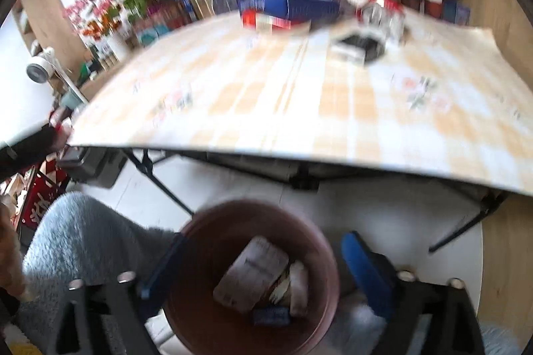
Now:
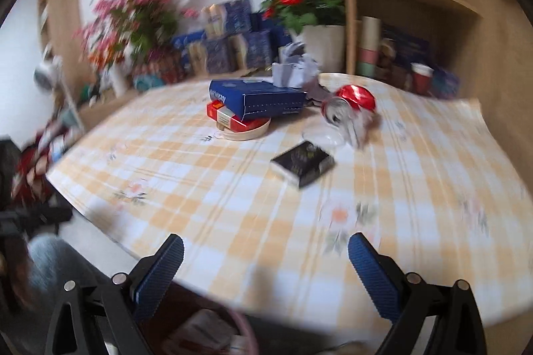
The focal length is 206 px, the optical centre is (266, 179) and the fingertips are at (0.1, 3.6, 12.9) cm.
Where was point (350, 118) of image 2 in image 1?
[387, 17]
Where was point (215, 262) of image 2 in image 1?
[308, 125]
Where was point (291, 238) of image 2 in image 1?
[376, 99]
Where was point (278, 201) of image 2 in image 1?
[349, 74]
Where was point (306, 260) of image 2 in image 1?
[399, 114]
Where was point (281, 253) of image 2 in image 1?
[374, 110]
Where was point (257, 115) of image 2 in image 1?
[300, 16]
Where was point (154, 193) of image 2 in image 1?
[203, 91]
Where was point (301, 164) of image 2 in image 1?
[362, 42]
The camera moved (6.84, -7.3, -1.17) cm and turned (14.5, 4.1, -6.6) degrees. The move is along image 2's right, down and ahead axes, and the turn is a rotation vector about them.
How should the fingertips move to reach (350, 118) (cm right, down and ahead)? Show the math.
In image 1: (387, 17)
Lens distortion: too large to triangulate
Estimated depth ≈ 26.8 cm
Right of the camera ≈ 11.9 cm
Down from the camera ≈ -8.7 cm
From the fingertips = (right, down, depth) - fingertips = (11.9, -8.7, 26.8) - (0.1, 3.6, 12.9) = (11.8, -12.3, 13.9) cm
Would closing now pinch that exact spot? no
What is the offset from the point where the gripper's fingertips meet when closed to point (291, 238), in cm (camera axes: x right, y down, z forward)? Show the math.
In image 1: (376, 99)
Lens distortion: too large to triangulate
Estimated depth ≈ 18.2 cm
Right of the camera ≈ 2.2 cm
Down from the camera ≈ 5.4 cm
From the fingertips = (right, down, depth) - fingertips = (2.2, 5.4, 18.2) - (0.1, 3.6, 12.9) = (2.1, 1.8, 5.3) cm
Would closing now pinch that exact spot? no
